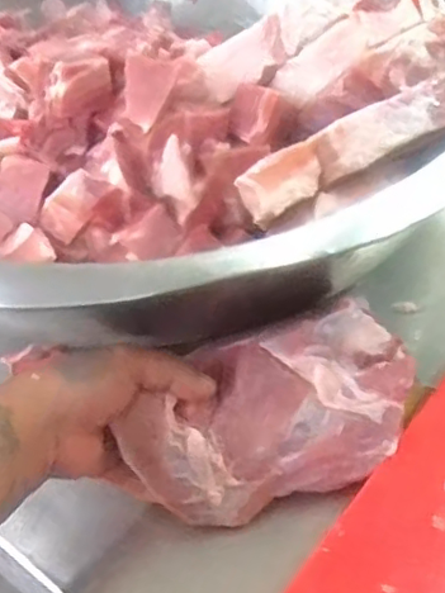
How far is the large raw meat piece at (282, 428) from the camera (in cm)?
49.6
